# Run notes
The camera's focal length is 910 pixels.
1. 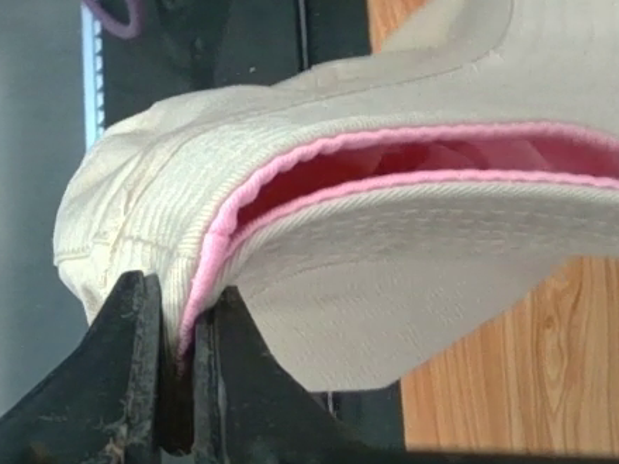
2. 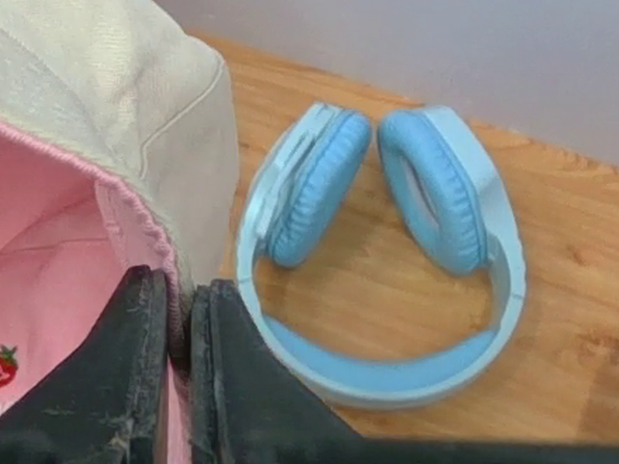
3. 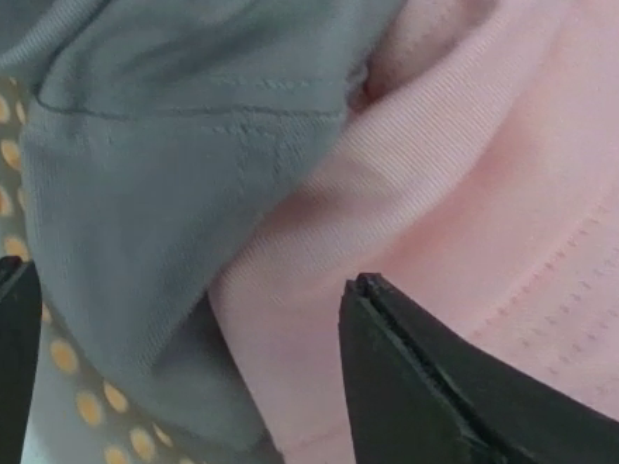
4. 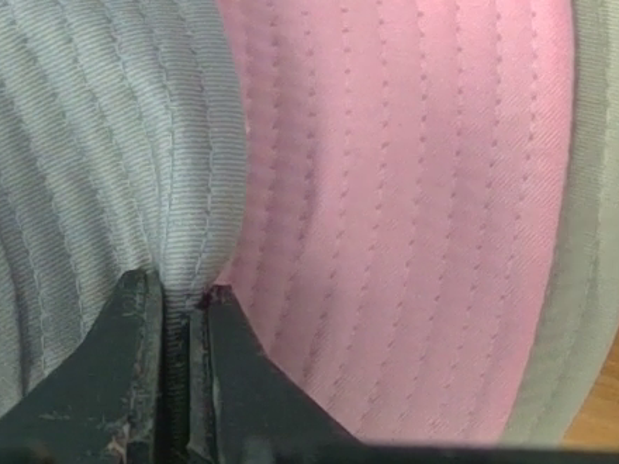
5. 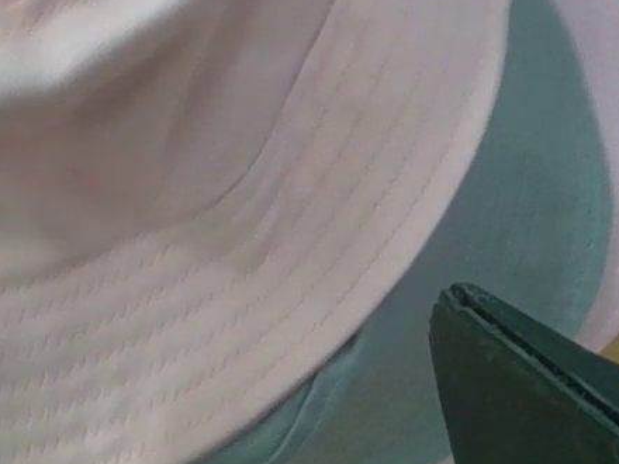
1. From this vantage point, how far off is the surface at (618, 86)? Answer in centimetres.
30.1 centimetres.
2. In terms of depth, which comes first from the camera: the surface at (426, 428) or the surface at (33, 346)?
The surface at (33, 346).
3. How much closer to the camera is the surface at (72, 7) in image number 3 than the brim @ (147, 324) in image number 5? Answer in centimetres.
3.5 centimetres.
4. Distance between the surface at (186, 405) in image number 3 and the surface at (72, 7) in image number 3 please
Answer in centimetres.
7.8 centimetres.
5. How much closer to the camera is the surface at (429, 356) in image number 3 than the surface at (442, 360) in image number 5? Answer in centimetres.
3.6 centimetres.
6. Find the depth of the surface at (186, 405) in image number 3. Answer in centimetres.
17.4 centimetres.
